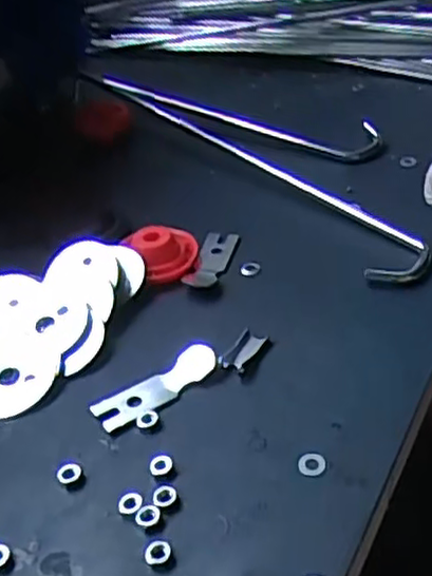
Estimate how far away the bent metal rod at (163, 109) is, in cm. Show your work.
Endpoints: (108, 75), (403, 283)
Actual size: about 25.6 cm
Size in pixels = sqrt((403 - 108)^2 + (283 - 75)^2) = 361 px
Focal length: about 720 px
Distance from the camera = focal length * actual size / size in pixels = 720 * 25.6 / 361 = 51.1 cm
